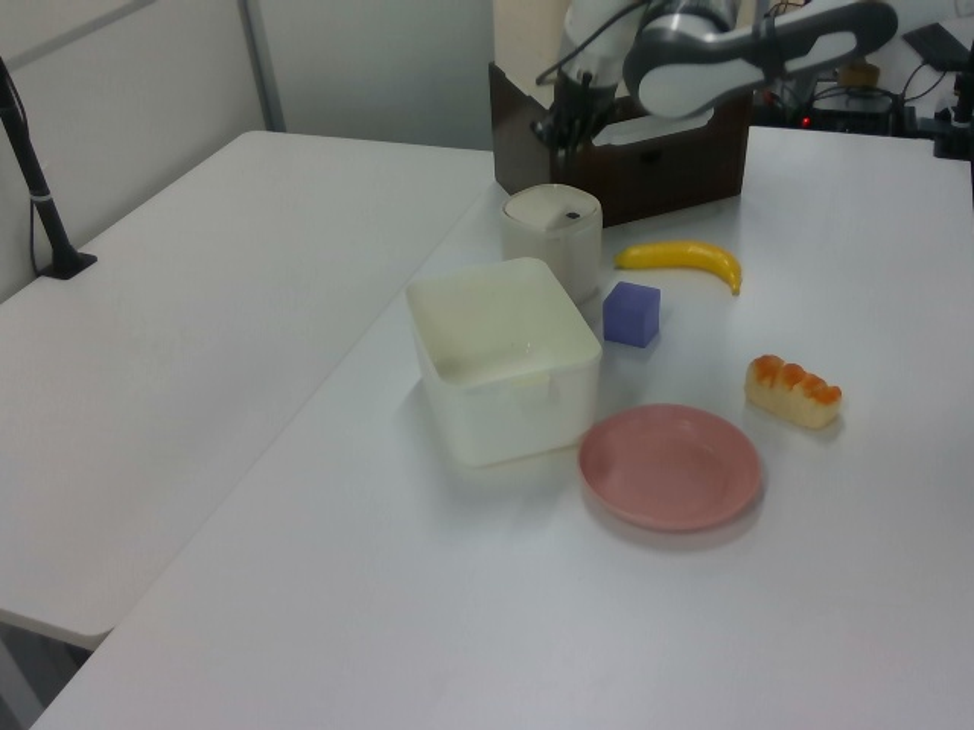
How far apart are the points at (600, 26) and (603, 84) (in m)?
0.08
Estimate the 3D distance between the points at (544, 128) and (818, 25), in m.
0.38
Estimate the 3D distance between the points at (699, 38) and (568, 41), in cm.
17.9
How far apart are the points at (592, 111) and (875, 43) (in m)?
0.34
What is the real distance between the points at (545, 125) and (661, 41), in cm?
25.6
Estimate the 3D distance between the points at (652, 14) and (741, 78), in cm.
12.4
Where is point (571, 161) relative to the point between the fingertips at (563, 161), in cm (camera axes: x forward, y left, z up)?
-1.3, -0.9, -0.3
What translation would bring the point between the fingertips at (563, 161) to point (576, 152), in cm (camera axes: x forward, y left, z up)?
-2.7, -1.4, 0.6
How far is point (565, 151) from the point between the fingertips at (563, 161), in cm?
3.6
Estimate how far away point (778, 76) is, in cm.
90.7
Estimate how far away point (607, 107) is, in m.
1.12
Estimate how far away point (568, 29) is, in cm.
103.6
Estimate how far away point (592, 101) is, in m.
1.10
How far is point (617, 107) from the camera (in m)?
1.19
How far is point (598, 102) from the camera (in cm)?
110.7
